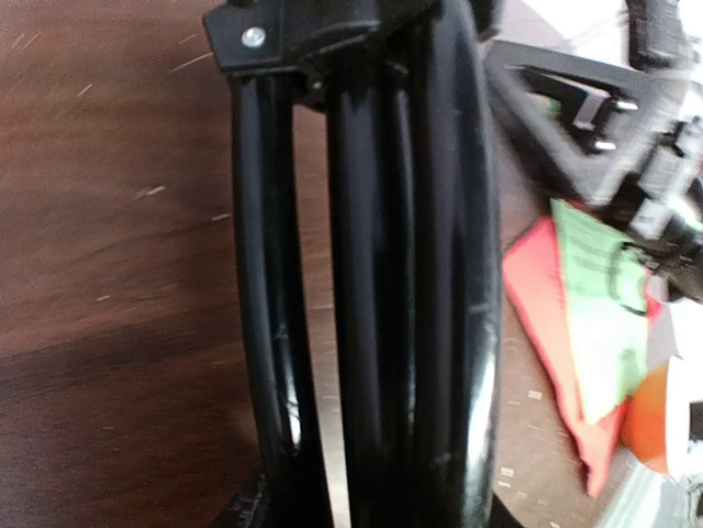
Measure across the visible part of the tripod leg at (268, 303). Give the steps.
Physical span ≈ 1.1 cm
Edges: (241, 306), (303, 300)
Span in pixels = sqrt((303 - 241)^2 + (306 - 300)^2) = 62 px
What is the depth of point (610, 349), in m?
0.272
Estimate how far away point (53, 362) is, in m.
0.077
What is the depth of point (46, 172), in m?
0.084
